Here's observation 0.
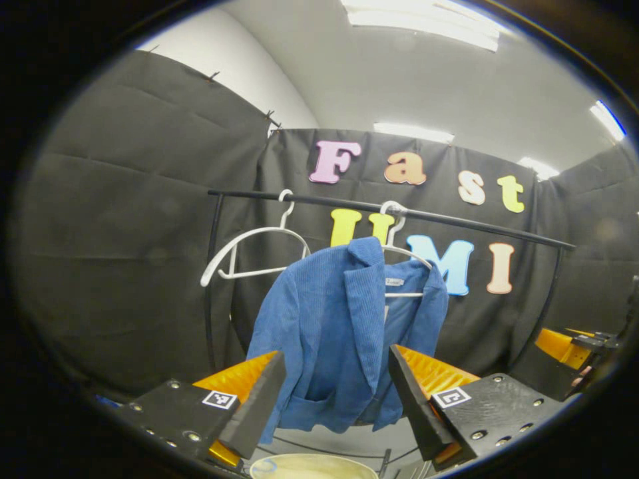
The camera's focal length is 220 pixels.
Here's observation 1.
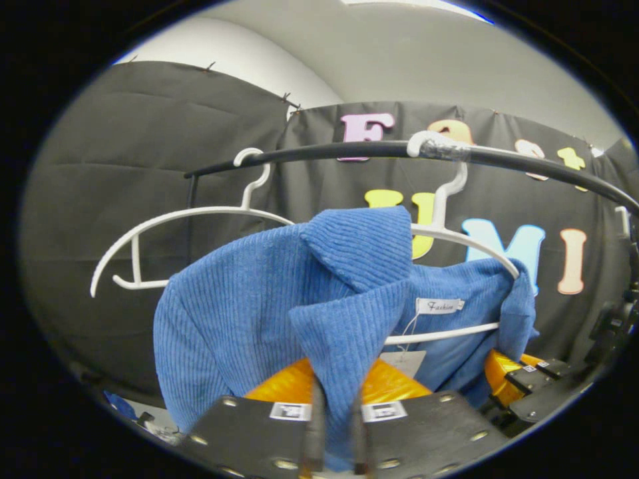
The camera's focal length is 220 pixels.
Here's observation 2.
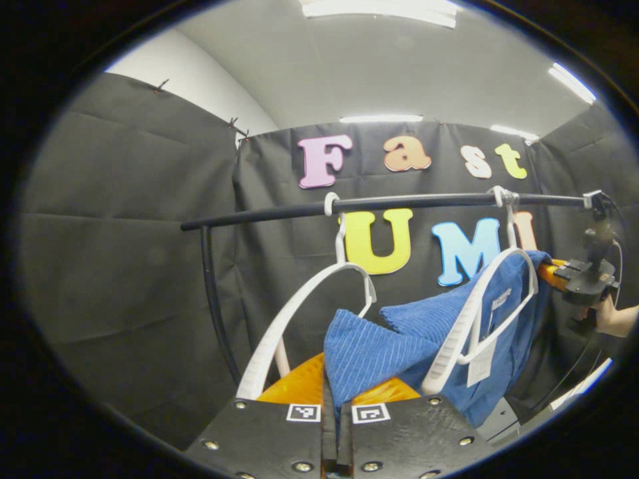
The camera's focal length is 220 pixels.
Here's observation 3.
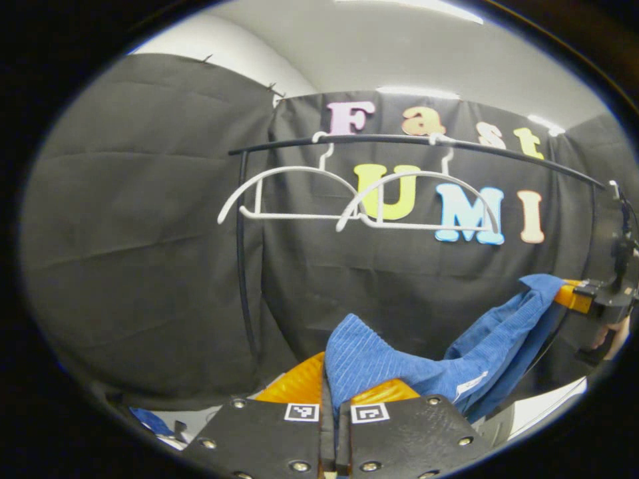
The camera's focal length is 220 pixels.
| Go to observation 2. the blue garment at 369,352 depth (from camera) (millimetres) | 101 |
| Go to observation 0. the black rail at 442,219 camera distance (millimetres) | 373 |
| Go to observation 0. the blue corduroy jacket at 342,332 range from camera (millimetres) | 328 |
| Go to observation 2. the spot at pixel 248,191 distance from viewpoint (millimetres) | 1026 |
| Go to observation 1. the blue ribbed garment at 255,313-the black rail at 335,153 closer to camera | blue ribbed garment |
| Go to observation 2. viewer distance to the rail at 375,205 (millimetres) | 241 |
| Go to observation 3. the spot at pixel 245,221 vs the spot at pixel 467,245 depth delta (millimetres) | 241 |
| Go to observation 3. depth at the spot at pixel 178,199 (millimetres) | 743 |
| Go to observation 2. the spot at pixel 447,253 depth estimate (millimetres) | 851 |
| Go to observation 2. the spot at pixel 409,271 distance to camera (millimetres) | 883 |
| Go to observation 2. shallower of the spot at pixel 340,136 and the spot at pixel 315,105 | spot at pixel 340,136 |
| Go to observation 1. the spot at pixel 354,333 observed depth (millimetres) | 92 |
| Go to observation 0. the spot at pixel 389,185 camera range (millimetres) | 1155 |
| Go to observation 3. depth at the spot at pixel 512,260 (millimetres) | 719 |
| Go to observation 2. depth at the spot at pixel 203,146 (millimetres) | 887 |
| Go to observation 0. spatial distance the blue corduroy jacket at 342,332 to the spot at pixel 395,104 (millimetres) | 2969 |
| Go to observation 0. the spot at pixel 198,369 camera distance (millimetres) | 829 |
